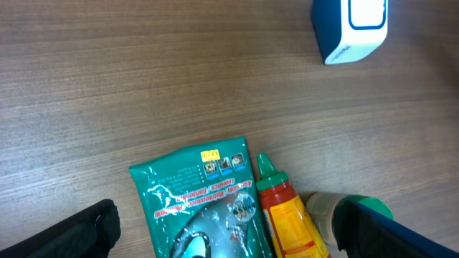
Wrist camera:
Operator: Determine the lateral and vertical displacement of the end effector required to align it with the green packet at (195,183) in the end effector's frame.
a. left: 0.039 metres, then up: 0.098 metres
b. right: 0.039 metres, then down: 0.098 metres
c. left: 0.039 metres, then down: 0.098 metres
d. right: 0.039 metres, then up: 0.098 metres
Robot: c
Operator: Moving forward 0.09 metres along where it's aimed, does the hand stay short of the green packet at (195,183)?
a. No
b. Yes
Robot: b
